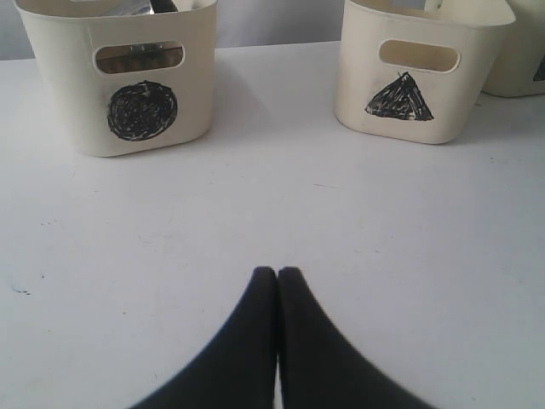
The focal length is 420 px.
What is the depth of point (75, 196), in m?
0.38
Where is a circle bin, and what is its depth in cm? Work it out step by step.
Location: (129, 78)
Edge pixels: (44, 78), (213, 78)
Size in the image = 213 − 44 = 169 px
Actual size ≈ 15.1 cm
Depth = focal length × actual size ÷ size in the image = 420 × 15.1 ÷ 169 = 37.5 cm
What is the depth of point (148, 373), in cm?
24.8
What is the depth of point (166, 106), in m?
0.41
